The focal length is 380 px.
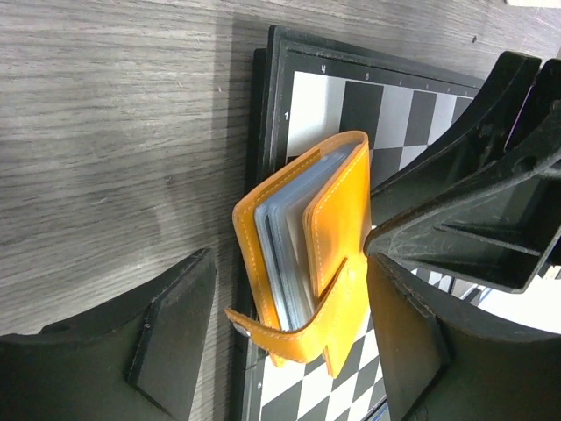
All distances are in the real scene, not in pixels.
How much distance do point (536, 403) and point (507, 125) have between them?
0.179 meters

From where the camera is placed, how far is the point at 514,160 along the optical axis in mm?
151

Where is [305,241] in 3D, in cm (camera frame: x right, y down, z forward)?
(1.0, 1.2, 15.1)

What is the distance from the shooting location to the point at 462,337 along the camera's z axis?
0.065 meters

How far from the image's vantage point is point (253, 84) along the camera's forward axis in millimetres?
162

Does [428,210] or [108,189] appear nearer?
[108,189]

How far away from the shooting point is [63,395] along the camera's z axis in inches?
2.25

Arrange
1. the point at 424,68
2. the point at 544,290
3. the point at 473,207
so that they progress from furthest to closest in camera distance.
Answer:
the point at 544,290 → the point at 424,68 → the point at 473,207

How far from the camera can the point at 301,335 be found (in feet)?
0.473

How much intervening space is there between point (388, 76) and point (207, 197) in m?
0.120

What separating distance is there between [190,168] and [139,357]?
3.67 inches

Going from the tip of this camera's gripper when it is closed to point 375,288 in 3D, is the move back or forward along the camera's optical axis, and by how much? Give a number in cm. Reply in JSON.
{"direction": "back", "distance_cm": 1.9}

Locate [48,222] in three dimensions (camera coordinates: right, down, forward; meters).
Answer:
(-0.076, 0.004, 0.127)

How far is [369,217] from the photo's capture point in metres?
0.195

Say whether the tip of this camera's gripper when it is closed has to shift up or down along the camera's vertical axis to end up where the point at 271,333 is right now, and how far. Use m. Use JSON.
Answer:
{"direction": "down", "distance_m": 0.029}

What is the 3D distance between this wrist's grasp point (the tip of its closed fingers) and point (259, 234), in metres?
0.016

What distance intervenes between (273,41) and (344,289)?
10.9cm

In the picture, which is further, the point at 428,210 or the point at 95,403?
the point at 428,210

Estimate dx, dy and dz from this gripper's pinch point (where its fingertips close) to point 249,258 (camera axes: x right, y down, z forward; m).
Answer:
(-0.016, 0.001, 0.008)

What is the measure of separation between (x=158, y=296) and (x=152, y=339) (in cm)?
1.3

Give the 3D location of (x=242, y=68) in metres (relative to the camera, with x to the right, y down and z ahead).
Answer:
(-0.016, -0.061, 0.163)

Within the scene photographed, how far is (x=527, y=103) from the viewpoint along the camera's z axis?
0.186 m

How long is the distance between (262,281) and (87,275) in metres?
0.067

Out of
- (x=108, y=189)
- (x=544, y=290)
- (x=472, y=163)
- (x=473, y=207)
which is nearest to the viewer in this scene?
(x=108, y=189)

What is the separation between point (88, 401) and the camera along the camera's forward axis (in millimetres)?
62

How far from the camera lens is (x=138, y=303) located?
9.2 centimetres

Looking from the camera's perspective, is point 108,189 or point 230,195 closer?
point 108,189
